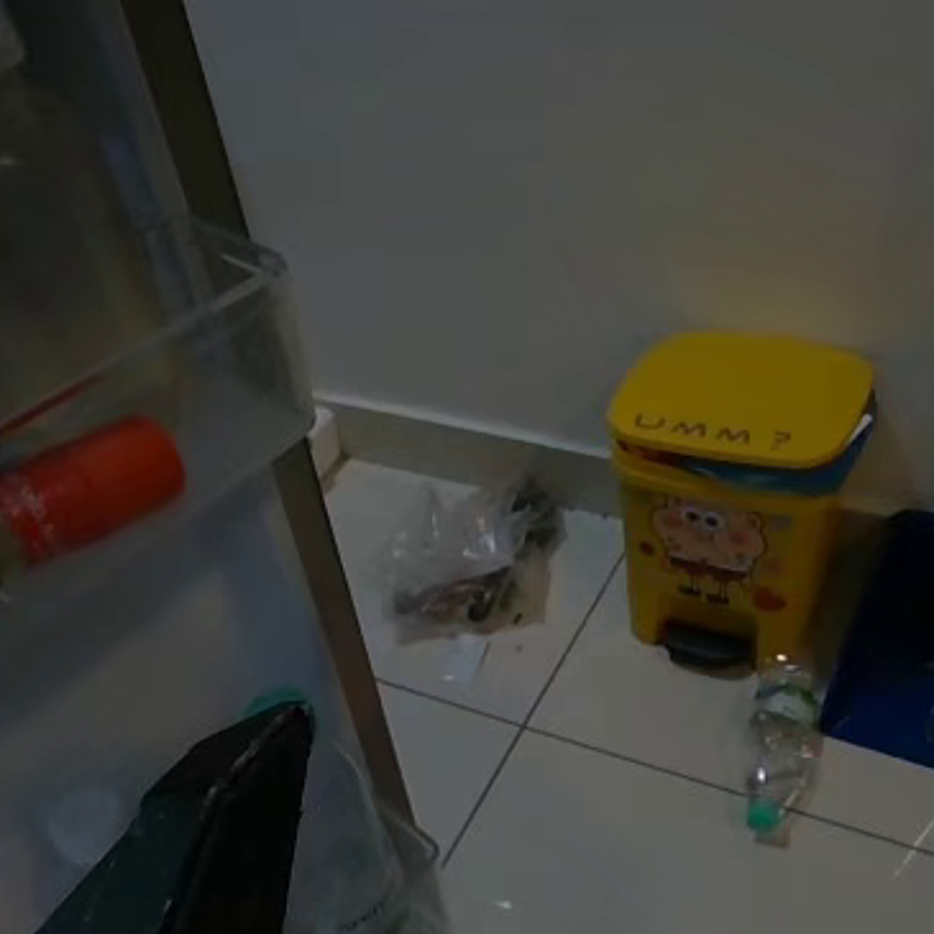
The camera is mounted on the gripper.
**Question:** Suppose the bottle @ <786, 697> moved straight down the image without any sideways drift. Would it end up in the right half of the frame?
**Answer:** yes

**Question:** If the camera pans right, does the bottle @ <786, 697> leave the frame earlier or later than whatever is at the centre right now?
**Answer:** later

